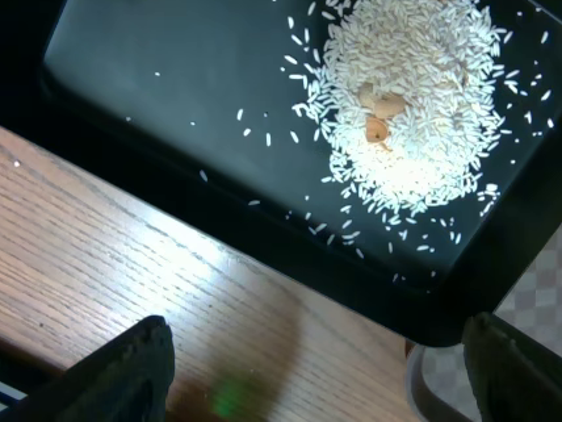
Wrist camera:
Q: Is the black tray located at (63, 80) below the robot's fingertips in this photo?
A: No.
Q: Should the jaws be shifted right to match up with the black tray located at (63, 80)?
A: No
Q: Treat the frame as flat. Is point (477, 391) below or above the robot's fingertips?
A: In the frame, point (477, 391) is below the robot's fingertips.
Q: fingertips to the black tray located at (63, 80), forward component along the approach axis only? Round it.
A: It's 0.15 m.
